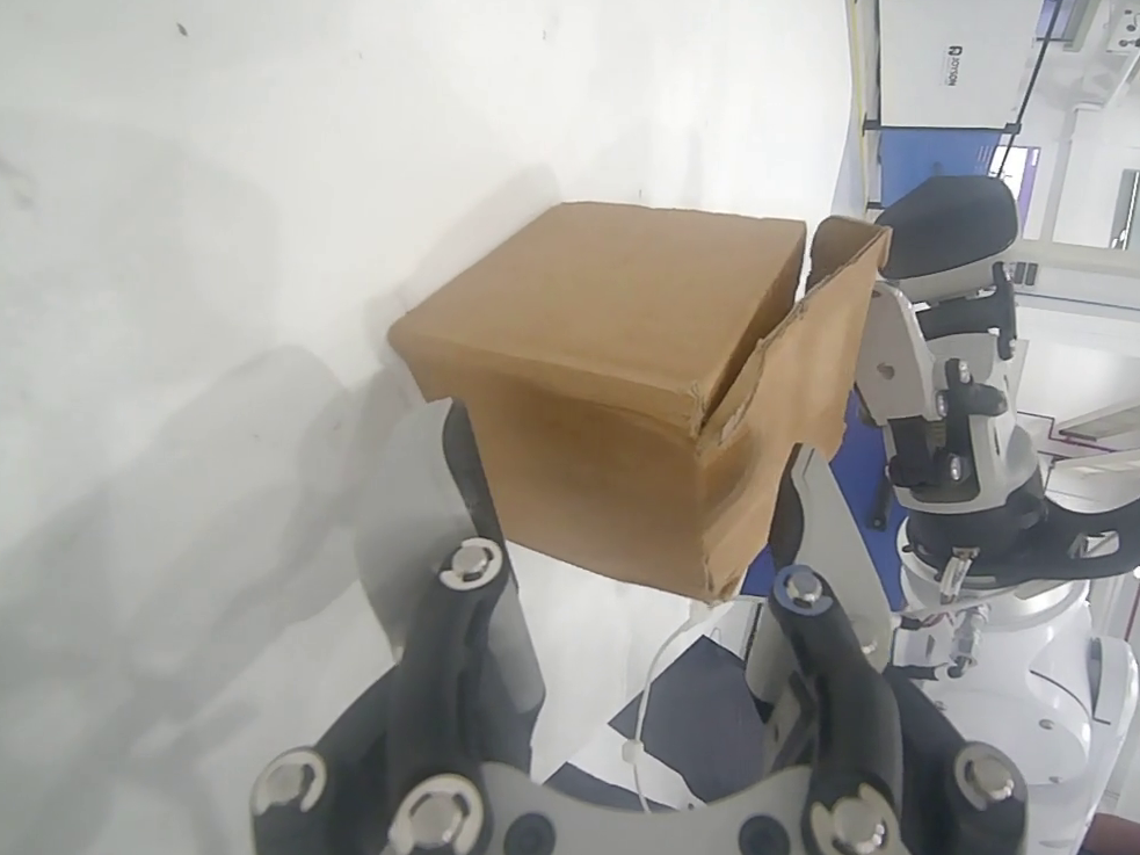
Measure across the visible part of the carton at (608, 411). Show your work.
Actual size ~ 10.4 cm
Edge pixels: (572, 564), (656, 209)
Size in pixels = sqrt((656 - 572)**2 + (564 - 209)**2) = 365 px
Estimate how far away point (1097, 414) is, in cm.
611.5
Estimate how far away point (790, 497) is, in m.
0.117
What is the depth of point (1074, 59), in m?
4.807
